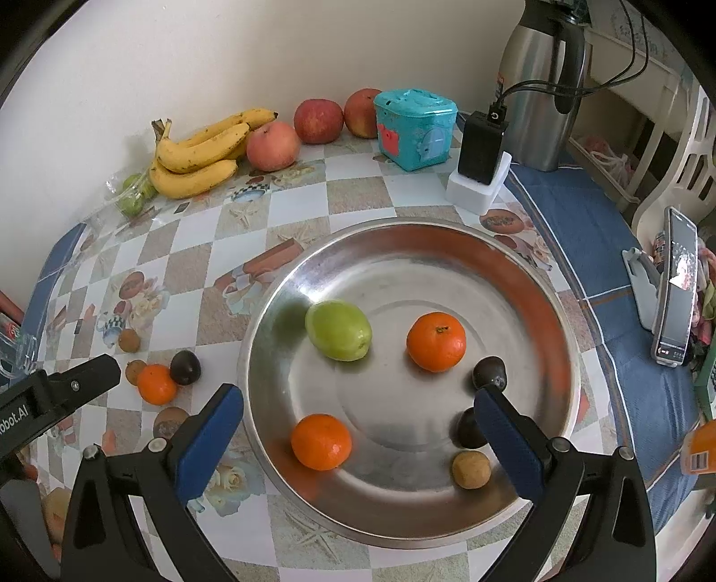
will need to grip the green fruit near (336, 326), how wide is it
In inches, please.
1.7 in
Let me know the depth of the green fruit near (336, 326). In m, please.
0.175 m
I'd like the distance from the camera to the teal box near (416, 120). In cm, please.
23.4 cm
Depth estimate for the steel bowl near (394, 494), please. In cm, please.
14.8 cm
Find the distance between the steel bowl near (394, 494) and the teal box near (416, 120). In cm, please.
33.1 cm
